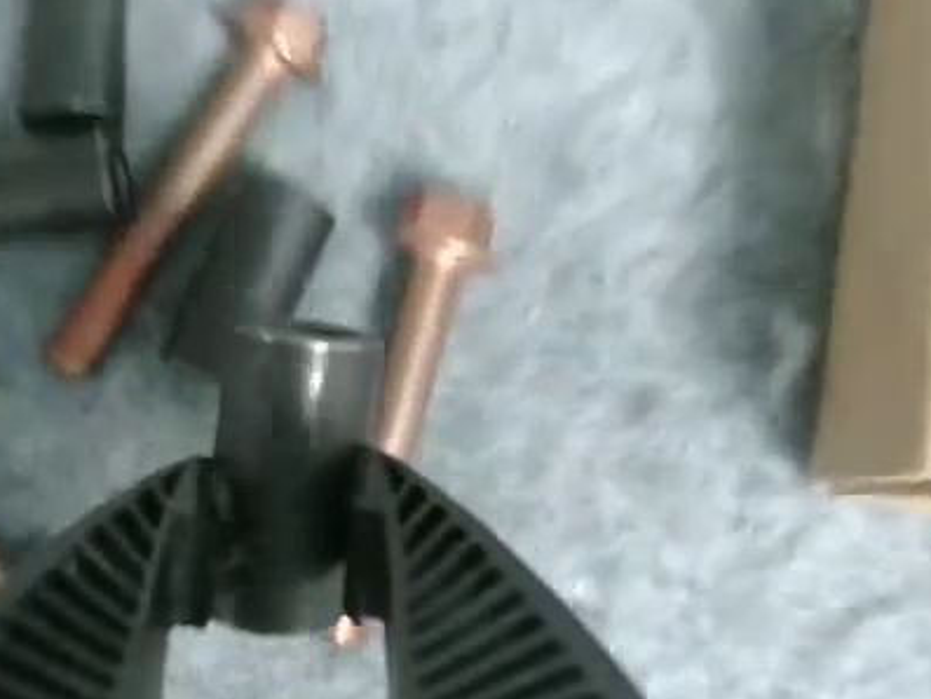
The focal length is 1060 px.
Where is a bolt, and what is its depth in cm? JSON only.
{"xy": [446, 228], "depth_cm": 17.3}
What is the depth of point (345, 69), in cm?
19.0
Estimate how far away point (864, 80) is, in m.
0.180
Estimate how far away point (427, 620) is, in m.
0.099
